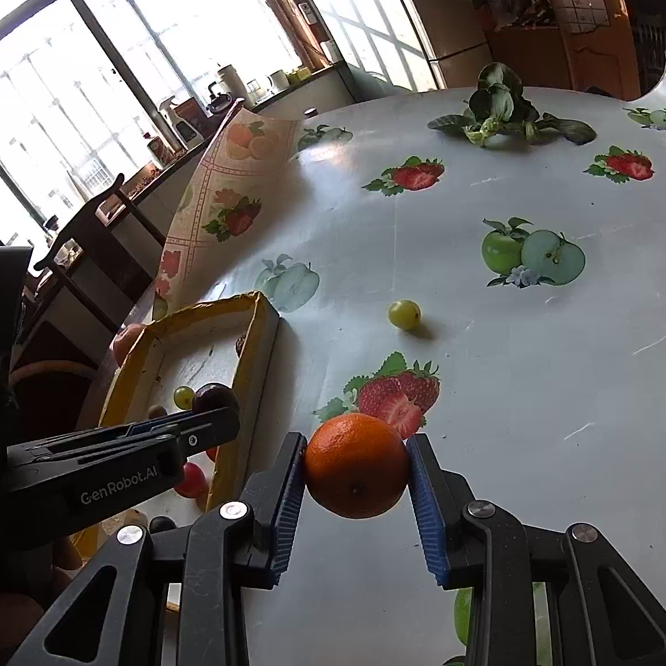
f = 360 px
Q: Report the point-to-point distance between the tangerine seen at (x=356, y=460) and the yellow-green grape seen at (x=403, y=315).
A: roughly 185 millimeters
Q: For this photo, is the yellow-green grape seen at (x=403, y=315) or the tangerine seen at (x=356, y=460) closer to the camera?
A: Closer: the tangerine
